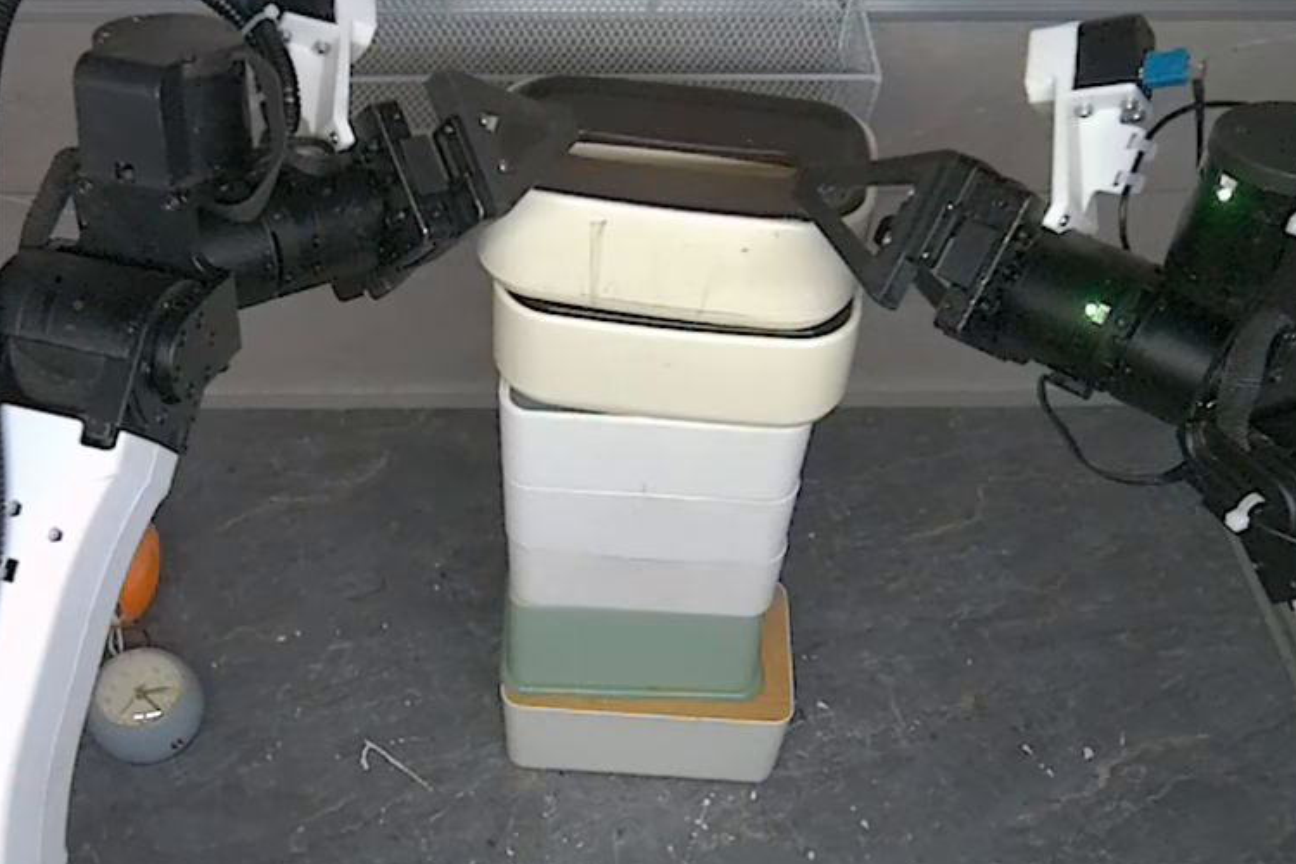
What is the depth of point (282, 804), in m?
0.970
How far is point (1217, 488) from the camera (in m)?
0.466
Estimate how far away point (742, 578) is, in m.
0.822
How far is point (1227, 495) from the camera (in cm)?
46.1
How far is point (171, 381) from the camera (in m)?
0.464
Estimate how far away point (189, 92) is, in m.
0.473
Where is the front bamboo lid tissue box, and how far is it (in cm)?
(552, 526), 78.1 cm
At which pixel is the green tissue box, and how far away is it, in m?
(548, 648), 0.885 m
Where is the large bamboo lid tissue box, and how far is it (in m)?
(671, 738), 0.932 m
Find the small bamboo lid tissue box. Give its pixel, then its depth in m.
(586, 579), 0.827 m
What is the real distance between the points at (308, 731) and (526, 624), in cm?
24.8
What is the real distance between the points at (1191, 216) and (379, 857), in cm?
69.9
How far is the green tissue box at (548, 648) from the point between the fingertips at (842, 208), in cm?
39.6
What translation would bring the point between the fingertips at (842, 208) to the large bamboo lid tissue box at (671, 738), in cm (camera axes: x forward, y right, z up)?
32.5, -5.1, -31.4
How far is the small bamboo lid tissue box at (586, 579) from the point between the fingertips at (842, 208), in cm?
31.4
